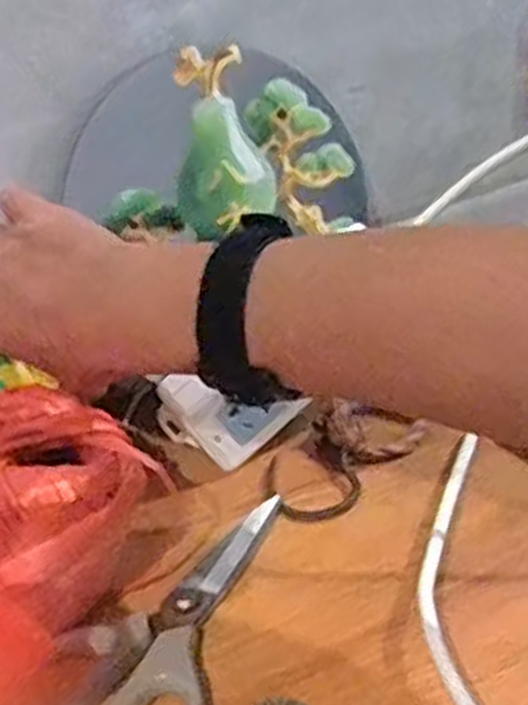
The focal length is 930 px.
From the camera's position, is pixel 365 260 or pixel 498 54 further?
pixel 498 54

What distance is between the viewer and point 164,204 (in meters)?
0.506

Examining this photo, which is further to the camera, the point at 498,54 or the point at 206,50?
the point at 498,54

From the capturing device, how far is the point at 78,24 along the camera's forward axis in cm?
47.0

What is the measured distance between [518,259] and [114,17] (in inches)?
11.08

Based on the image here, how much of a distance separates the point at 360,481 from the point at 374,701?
0.138 meters

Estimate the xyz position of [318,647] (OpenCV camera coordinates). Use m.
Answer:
(0.024, 0.132, 0.410)

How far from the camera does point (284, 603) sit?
1.430 feet

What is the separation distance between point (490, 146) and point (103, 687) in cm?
43.4

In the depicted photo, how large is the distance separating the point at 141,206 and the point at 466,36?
0.824 ft

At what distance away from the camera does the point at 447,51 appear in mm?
596

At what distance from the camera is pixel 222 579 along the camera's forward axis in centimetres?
44.1

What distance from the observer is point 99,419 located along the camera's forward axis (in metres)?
0.458

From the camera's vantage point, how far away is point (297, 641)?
41.4 cm

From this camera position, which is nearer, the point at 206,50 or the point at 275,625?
the point at 275,625

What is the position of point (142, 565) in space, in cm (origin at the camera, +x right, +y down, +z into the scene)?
(-6.0, 10.5, 45.7)

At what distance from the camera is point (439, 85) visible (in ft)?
1.984

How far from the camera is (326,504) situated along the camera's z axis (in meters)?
0.488

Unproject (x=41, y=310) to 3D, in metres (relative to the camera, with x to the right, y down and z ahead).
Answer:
(-0.100, -0.019, 0.419)

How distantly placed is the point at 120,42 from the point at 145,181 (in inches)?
2.79

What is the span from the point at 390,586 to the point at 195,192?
0.236 meters

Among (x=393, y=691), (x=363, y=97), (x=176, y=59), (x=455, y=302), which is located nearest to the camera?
(x=455, y=302)

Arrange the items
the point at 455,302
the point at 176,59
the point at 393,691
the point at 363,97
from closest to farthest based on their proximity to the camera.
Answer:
the point at 455,302 < the point at 393,691 < the point at 176,59 < the point at 363,97
